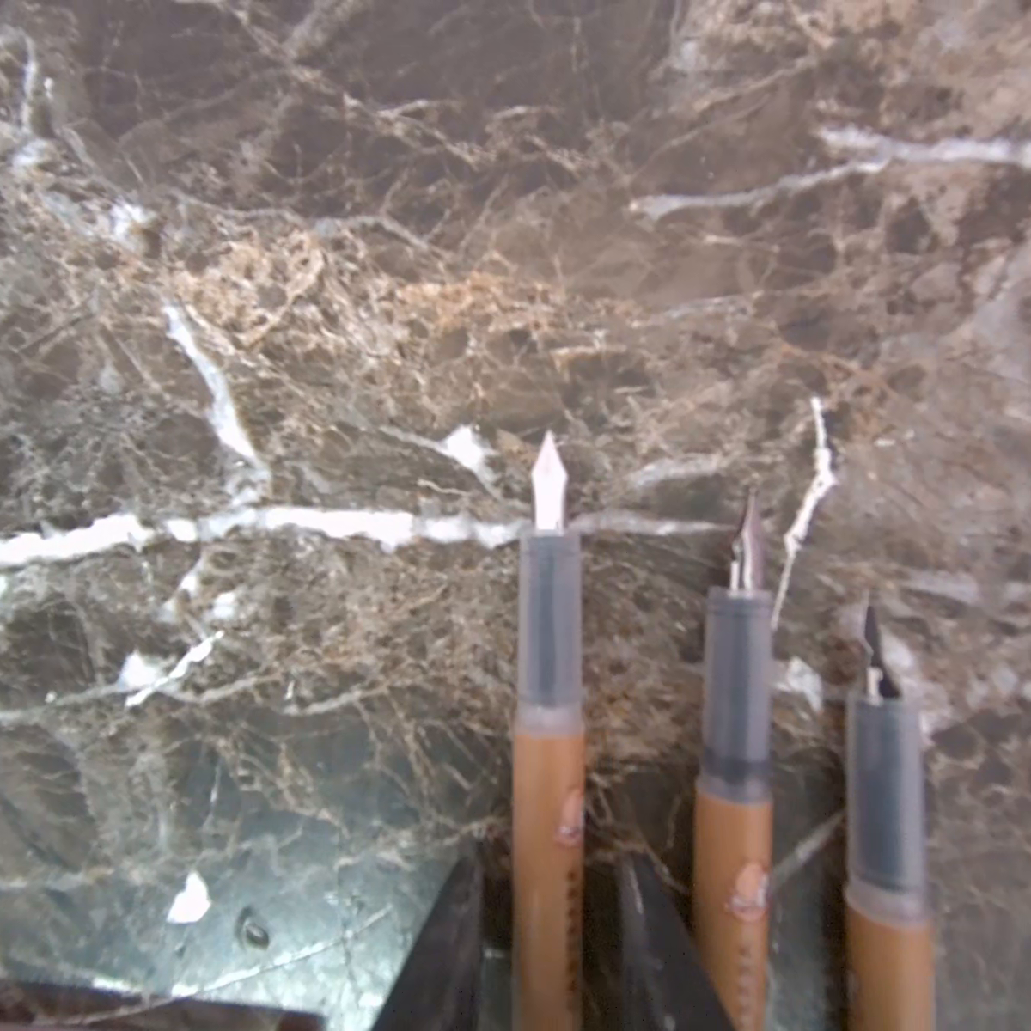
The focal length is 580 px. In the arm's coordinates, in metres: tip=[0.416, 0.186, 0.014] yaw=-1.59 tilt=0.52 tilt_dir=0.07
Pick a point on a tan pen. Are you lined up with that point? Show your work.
Tan pen: at (548, 787)
Where the gripper would land: (575, 851)
Gap right in the image ~ -0.004 m
Gap up in the image ~ 0.011 m
Image right, in the arm's axes = (cos(yaw), sin(yaw)) = (cos(-1.59), sin(-1.59)) = (-0.019, -1.000)
Image up, in the arm's axes = (-sin(yaw), cos(yaw)) = (1.000, -0.019)
Move = gap right * image right + gap up * image up = -0.004 * (-0.019, -1.000) + 0.011 * (1.000, -0.019) = (0.011, 0.004) m
New position = tip + move = (0.416, 0.186) + (0.011, 0.004) = (0.427, 0.190) m
Length of the move = sqrt(0.011**2 + 0.004**2) = 0.012 m
Lined up (within 0.02 m)? 0.012 < 0.02, so yes
